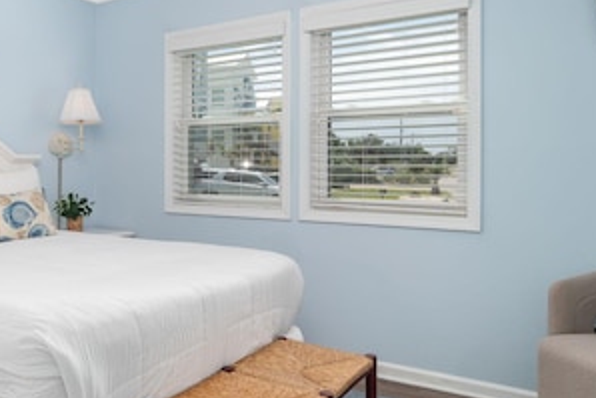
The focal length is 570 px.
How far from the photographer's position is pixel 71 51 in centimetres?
420

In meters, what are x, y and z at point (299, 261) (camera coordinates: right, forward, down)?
(-0.02, 3.73, 0.39)

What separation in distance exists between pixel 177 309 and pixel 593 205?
2.14m

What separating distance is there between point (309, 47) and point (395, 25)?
1.71 ft

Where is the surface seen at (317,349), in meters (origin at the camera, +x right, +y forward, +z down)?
(0.06, 2.40, 0.60)

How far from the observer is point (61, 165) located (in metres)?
4.12

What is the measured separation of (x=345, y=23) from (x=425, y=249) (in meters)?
1.39

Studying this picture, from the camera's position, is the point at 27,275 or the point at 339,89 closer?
the point at 27,275

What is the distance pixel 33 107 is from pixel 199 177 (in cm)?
133

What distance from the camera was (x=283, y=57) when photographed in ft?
12.2

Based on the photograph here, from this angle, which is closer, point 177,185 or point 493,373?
point 493,373

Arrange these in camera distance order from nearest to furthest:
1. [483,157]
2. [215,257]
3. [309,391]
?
[309,391] < [215,257] < [483,157]

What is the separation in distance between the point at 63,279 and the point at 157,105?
2.42 meters

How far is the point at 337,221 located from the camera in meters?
3.61

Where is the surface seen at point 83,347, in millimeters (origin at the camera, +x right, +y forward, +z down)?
(-595, 1527, 408)

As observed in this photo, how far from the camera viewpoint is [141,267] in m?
2.28

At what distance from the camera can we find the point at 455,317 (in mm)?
3340

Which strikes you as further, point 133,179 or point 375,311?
point 133,179

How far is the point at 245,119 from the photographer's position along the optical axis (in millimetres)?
3940

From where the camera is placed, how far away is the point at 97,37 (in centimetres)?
443

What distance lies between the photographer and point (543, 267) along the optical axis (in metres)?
3.15

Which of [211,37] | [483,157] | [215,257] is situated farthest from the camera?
[211,37]

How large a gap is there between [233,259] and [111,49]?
8.58 ft
